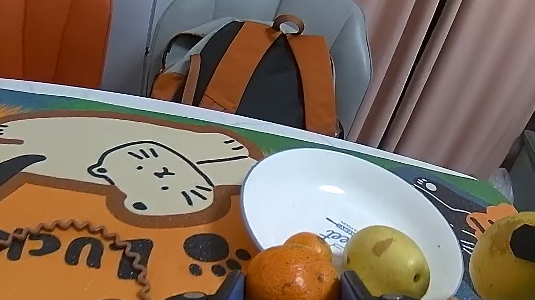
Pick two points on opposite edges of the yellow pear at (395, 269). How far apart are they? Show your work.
Actual size ≈ 6.9 cm
Edges: (355, 232), (423, 296)
Size in pixels = √((423 − 355)² + (296 − 232)²) = 93 px
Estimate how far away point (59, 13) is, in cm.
73.8
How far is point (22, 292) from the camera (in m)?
0.207
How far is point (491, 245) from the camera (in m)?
0.200
